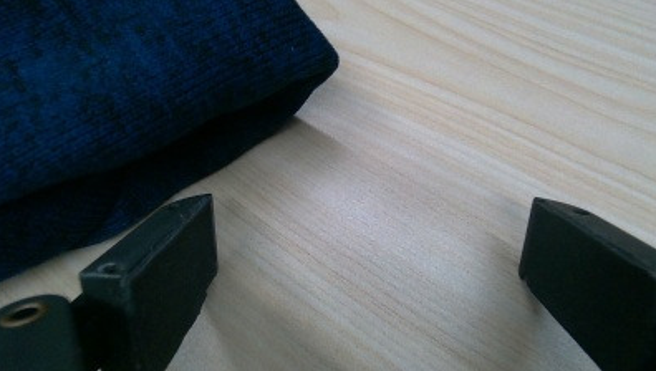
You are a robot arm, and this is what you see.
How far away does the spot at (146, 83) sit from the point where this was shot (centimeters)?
It's 10 cm away.

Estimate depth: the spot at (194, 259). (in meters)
About 0.07 m from the camera.

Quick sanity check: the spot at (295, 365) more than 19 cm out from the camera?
no

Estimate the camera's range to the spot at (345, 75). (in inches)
About 5 in from the camera.

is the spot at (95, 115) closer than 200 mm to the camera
yes

